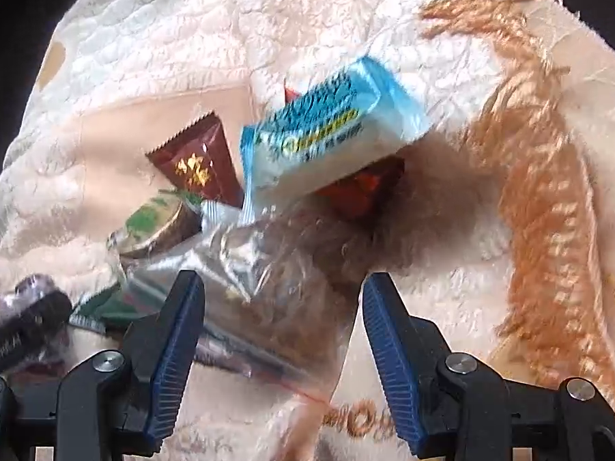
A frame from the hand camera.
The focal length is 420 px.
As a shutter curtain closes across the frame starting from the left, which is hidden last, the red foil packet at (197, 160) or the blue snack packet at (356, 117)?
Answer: the blue snack packet
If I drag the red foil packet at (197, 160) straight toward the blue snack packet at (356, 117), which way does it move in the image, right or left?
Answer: right
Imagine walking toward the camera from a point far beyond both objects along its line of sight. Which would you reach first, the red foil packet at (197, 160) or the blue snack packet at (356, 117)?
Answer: the red foil packet
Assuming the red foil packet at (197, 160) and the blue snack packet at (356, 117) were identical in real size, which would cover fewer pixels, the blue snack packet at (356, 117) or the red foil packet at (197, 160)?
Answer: the red foil packet
